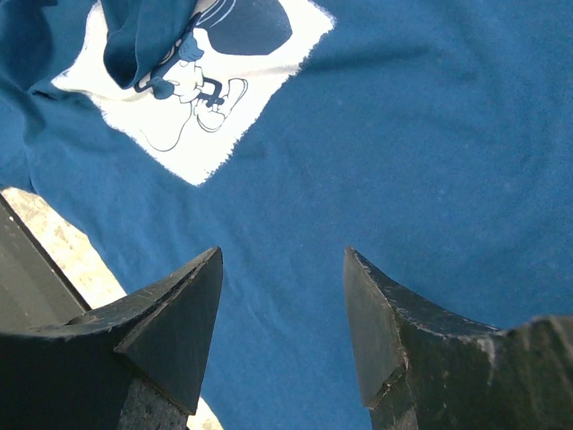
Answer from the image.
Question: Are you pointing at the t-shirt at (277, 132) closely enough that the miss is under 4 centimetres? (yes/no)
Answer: Yes.

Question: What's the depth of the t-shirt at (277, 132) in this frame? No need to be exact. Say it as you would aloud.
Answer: Twenty-five centimetres.

